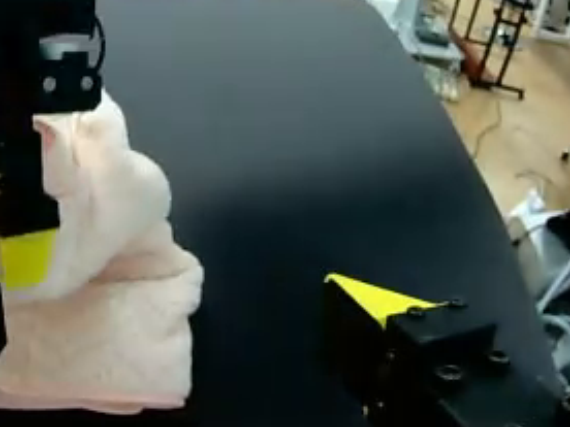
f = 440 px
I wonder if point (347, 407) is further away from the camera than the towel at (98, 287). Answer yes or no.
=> Yes.
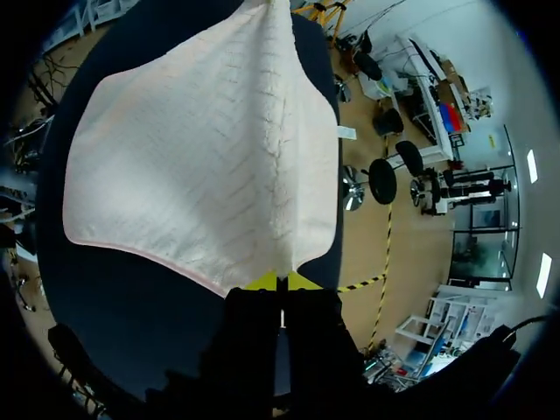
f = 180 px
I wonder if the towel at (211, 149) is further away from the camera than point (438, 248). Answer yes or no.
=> No.
